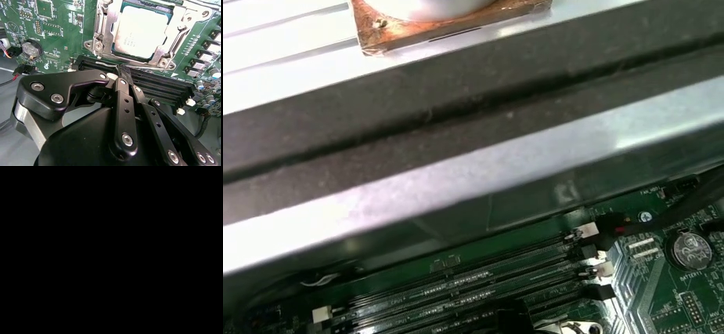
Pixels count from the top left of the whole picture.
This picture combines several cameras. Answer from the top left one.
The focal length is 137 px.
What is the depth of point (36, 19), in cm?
13.8
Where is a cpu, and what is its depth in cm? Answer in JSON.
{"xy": [143, 31], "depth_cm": 12.1}
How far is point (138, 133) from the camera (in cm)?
8.4
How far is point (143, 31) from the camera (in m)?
0.121
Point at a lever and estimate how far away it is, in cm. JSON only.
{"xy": [104, 63], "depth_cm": 15.6}
